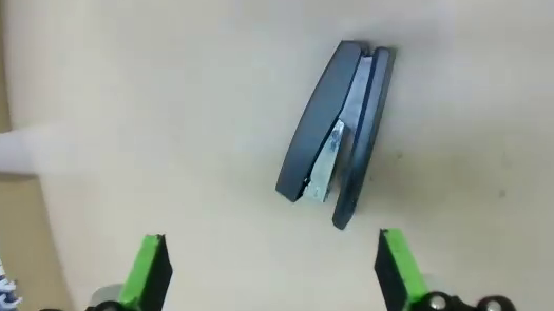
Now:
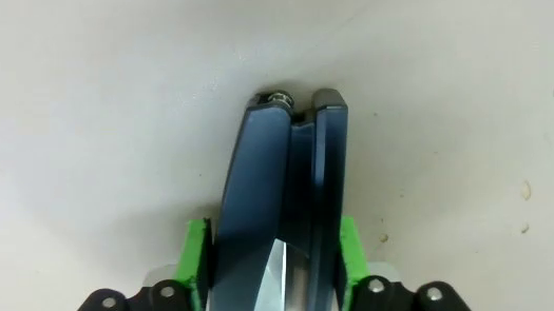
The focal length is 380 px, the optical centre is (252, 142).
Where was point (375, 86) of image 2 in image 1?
[415, 57]
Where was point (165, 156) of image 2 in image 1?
[287, 63]
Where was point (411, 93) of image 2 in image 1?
[436, 67]
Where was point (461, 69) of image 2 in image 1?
[472, 61]
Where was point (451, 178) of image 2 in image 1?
[452, 131]
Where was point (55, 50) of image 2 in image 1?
out of view
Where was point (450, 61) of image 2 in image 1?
[465, 55]
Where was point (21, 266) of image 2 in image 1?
[165, 114]
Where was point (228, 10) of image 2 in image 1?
out of view
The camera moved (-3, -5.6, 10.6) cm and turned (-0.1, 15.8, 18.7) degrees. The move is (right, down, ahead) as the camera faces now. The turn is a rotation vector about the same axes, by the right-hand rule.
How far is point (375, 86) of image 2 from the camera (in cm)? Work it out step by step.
In image 1: (415, 57)
Lens distortion: too large to triangulate
Depth ≈ 14.4 cm
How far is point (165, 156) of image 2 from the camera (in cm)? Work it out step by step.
In image 1: (287, 63)
Lens distortion: small
With the camera's turn undone = (287, 63) rotated by (0.1, -15.8, -18.7) degrees = (155, 71)
Disparity in y = 71 − 156 = -85 px
Pixels from centre = 71 − 142 = -71 px
Depth = (focal length × move down − pixels from centre × move ahead) ÷ disparity = (380 × (-5.6) − (-71) × 10.6) ÷ (-85) = (-2128 − (-752.6)) ÷ (-85) = -1375.4 ÷ (-85) = 16.2 cm
